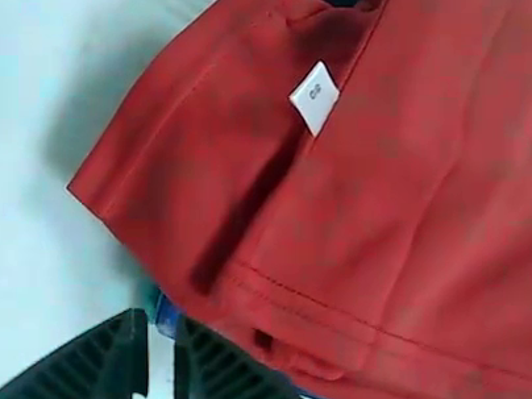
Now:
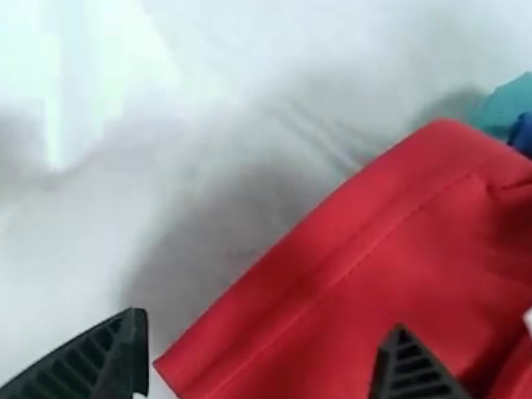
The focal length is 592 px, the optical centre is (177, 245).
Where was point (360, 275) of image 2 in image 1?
[196, 97]
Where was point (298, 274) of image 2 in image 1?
[153, 102]
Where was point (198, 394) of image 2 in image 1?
[101, 205]
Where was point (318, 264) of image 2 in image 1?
[165, 92]
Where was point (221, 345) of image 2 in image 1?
[111, 164]
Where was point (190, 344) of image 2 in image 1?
[90, 167]
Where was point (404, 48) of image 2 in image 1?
out of view
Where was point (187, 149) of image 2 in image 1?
[79, 30]
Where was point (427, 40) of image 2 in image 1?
out of view
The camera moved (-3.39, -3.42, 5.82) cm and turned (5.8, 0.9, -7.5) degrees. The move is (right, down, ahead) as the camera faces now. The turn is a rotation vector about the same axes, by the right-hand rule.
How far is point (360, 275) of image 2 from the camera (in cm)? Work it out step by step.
Match in image 1: (196, 97)
Lens distortion: small
Without the rotation = (196, 97) rotated by (-5.8, -0.9, 7.5) degrees = (201, 162)
Shift in x = 201 - 360 = -159 px
Pixels from centre = 201 - 177 = 24 px
Depth = (focal length · move right - pixels from centre · move ahead) / shift = (592 · (-3.39) - 24 · 5.82) / (-159) = (-2006.88 - 139.68) / (-159) = -2146.56 / (-159) = 13.5 cm
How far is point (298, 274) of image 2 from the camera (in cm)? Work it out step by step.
Match in image 1: (153, 102)
Lens distortion: small
Without the rotation = (153, 102) rotated by (-5.8, -0.9, 7.5) degrees = (159, 161)
Shift in x = 159 - 298 = -139 px
Pixels from centre = 159 - 177 = -18 px
Depth = (focal length · move right - pixels from centre · move ahead) / shift = (592 · (-3.39) - (-18) · 5.82) / (-139) = (-2006.88 - (-104.76)) / (-139) = -1902.12 / (-139) = 13.7 cm
